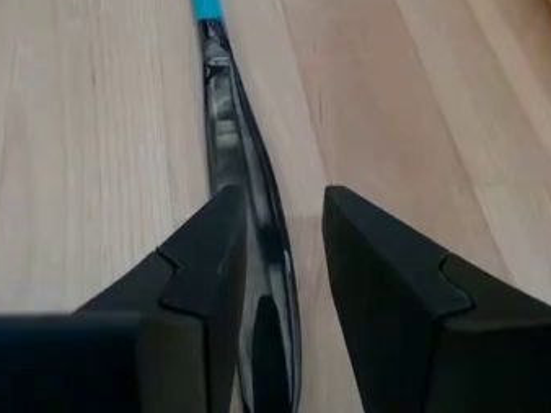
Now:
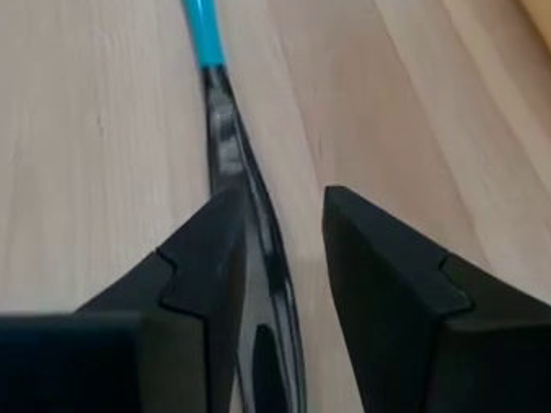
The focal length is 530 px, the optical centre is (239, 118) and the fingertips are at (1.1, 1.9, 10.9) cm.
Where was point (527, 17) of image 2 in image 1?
out of view
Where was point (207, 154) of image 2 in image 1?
[204, 113]
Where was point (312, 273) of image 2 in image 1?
[309, 230]
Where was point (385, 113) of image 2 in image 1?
[386, 75]
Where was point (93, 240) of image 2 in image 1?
[86, 206]
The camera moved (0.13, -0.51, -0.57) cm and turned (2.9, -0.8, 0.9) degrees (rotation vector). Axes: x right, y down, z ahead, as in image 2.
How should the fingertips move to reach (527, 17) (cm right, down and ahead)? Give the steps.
Match in image 1: out of view, so can't triangulate
Depth by eye ~ 23.8 cm
Right of the camera ~ 13.1 cm
Down from the camera ~ -4.6 cm
Offset = (right, down, depth) - fingertips = (13.1, -4.6, 23.8) - (1.1, 1.9, 10.9) = (12.0, -6.5, 12.9) cm
Between the fingers? no
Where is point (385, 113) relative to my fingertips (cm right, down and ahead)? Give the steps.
Match in image 1: (386, 75)
Lens distortion: small
With the camera's turn undone = (386, 75) rotated by (-2.9, 0.8, -0.9) degrees = (393, 99)
Disparity in y = 99 - 113 = -14 px
Pixels from centre = 99 - 118 = -19 px
Depth = (focal length * move down - pixels from centre * move ahead) / disparity = (530 * (-0.51) - (-19) * (-0.57)) / (-14) = (-270.3 - 10.83) / (-14) = -281.13 / (-14) = 20.1 cm
Right of the camera = (x - centre x) * depth / focal length = (385 - 239) * 20.1 / 530 = 5.5 cm
Down from the camera = (y - centre y) * depth / focal length = (113 - 118) * 20.1 / 530 = -0.2 cm
Offset = (right, down, depth) - fingertips = (5.5, -0.2, 20.1) - (1.1, 1.9, 10.9) = (4.4, -2.1, 9.2) cm
Between the fingers? no
